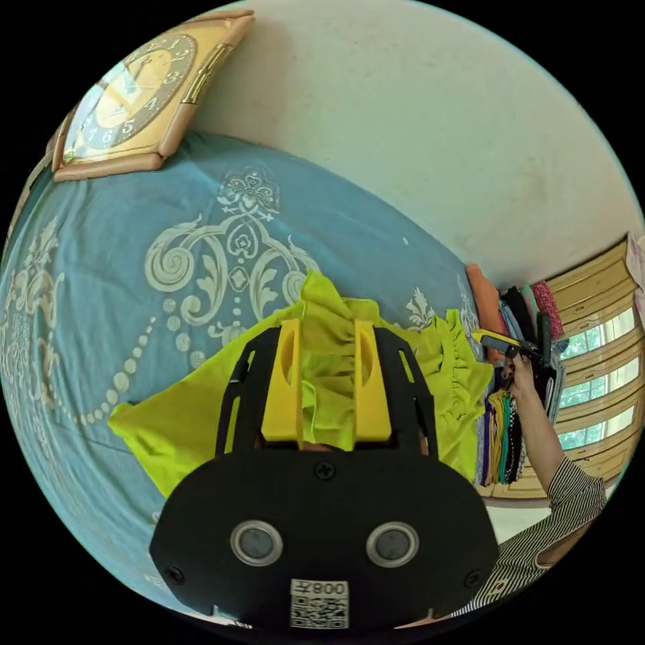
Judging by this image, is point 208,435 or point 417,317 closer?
point 208,435

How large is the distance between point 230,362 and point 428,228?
0.638 meters

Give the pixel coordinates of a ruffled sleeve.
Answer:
(329, 316)

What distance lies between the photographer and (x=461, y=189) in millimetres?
344

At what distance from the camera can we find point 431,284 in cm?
40.6

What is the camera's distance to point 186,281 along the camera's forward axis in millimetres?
161

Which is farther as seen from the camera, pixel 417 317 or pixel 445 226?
pixel 445 226

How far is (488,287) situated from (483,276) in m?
0.053

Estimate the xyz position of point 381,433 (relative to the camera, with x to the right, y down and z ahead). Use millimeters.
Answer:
(21, 39, 61)

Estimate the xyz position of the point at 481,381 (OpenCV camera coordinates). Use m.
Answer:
(0.421, 0.143, 0.385)

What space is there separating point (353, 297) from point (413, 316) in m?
0.144

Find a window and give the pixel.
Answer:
(591, 390)

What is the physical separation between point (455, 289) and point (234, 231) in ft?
1.957

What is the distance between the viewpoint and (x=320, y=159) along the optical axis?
12.25 inches

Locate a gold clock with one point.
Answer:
[127, 101]

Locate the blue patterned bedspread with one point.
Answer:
(101,269)

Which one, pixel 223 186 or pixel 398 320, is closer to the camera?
pixel 223 186

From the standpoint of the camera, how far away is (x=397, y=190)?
1.265 ft

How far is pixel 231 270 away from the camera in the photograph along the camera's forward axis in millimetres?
188

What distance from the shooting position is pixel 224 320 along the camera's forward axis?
174mm

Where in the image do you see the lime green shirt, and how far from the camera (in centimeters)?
(181, 416), 12.7 centimeters

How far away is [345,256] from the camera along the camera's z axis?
277mm
